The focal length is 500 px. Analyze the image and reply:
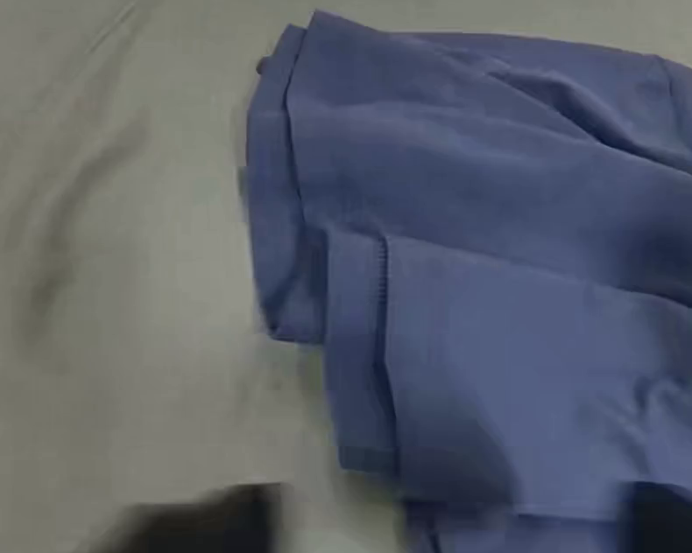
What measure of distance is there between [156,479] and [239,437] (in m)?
0.028

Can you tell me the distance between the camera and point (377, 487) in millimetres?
140

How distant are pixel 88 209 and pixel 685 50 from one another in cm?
40.7

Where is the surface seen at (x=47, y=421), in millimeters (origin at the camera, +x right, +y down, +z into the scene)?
(-94, 43, 135)

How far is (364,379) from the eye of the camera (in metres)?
0.145

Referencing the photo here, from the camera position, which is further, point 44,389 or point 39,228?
point 39,228

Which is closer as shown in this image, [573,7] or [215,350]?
[215,350]

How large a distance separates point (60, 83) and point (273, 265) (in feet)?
0.459

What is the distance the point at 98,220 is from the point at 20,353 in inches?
2.10

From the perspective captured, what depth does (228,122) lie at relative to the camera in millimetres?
196

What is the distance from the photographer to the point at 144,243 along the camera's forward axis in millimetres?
167

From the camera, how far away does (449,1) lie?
0.264 m

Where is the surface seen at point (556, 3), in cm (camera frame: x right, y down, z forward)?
(13.7, -19.1, 28.9)

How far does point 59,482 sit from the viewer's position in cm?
12.8

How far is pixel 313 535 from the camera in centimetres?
13.1

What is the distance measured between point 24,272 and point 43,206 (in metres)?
0.027

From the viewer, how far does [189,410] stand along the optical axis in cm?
14.4

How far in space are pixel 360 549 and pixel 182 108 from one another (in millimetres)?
176

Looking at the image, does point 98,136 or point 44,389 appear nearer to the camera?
point 44,389

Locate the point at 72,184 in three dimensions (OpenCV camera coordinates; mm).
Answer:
(-105, -34, 173)

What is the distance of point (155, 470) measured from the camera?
0.134m

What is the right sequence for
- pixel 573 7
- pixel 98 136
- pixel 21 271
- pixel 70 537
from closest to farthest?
pixel 70 537, pixel 21 271, pixel 98 136, pixel 573 7

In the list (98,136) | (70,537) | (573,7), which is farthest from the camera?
(573,7)
